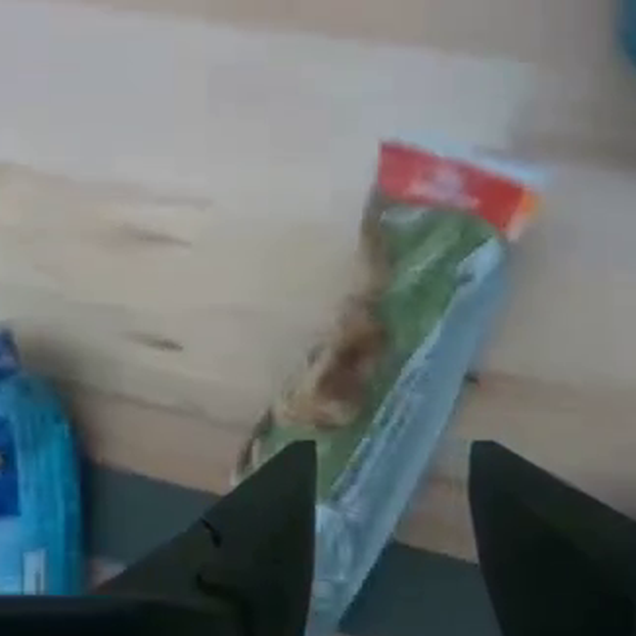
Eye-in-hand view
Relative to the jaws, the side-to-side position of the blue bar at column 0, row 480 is four inches to the left.
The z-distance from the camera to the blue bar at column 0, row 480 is six inches.
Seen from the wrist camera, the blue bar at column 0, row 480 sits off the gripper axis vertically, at one inch down.
